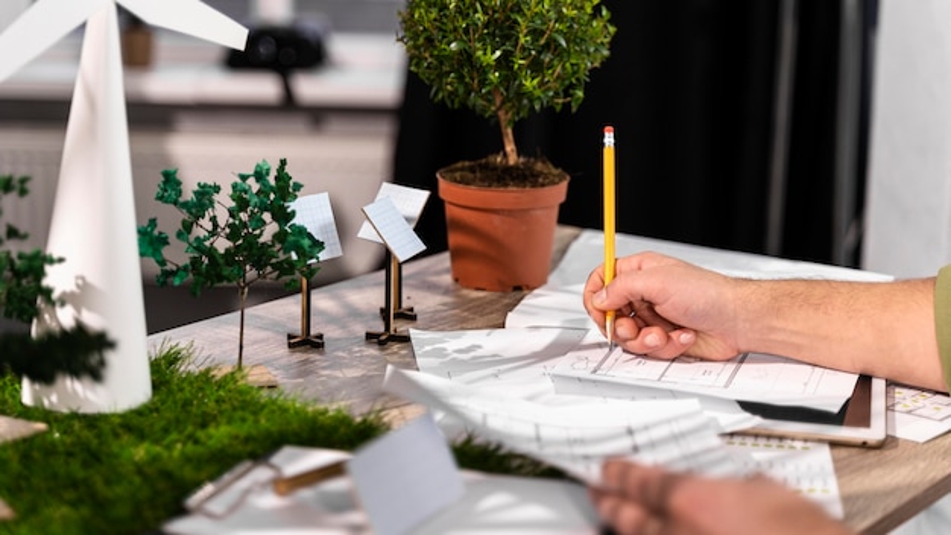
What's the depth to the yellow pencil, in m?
1.64 m

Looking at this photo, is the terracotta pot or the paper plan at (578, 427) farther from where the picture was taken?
The terracotta pot

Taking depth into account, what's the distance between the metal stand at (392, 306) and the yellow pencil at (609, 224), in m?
0.24 m

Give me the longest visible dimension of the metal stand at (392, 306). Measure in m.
0.08 m

